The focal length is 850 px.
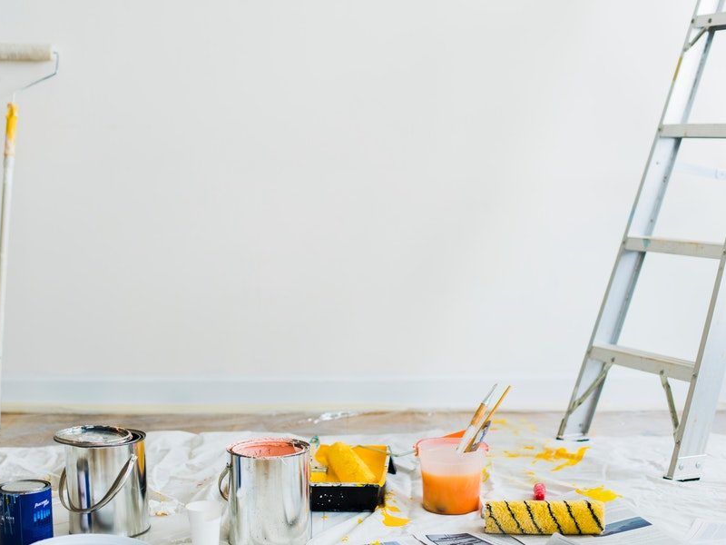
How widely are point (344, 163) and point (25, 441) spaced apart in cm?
124

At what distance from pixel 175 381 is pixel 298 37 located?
115cm

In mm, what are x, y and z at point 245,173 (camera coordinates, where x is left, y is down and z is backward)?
(372, -311, -2674)

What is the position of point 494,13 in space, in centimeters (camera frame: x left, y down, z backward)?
(-42, -82, -270)

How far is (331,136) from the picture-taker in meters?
2.69

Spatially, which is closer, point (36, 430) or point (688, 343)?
point (36, 430)

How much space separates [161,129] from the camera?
2637mm

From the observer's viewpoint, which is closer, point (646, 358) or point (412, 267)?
point (646, 358)

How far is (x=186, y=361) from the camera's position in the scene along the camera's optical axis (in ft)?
8.79

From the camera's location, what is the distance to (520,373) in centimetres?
277

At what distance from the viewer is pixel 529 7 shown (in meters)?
2.71

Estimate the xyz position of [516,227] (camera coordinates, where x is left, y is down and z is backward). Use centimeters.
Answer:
(-50, -15, -275)

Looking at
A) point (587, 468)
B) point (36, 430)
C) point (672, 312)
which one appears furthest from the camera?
point (672, 312)

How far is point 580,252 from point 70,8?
5.84 ft

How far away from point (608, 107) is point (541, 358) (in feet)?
2.76

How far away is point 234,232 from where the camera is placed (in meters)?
2.68

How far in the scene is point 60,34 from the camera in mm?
2591

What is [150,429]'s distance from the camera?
2.41m

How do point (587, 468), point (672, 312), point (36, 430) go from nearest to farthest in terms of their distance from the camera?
1. point (587, 468)
2. point (36, 430)
3. point (672, 312)

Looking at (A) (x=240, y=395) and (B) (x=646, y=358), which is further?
(A) (x=240, y=395)

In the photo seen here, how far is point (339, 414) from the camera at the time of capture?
2628mm

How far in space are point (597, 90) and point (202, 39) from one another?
1268mm

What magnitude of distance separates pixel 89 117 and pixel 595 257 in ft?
5.50
